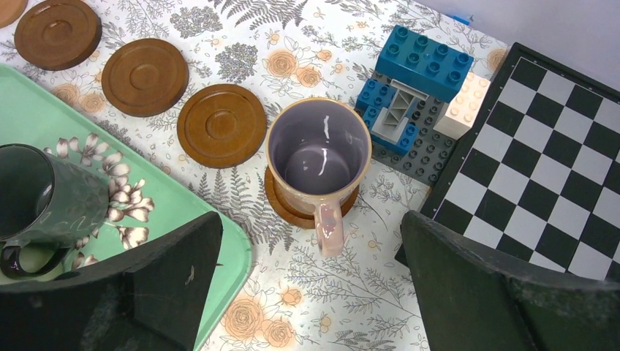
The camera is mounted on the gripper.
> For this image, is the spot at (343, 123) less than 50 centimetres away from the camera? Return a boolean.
True
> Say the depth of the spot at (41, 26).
Around 42.7 centimetres.
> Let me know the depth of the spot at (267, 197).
Around 36.3 centimetres.
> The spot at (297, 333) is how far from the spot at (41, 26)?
Around 52.2 centimetres.
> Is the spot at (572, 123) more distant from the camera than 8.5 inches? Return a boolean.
True
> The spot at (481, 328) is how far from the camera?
Around 8.0 centimetres.
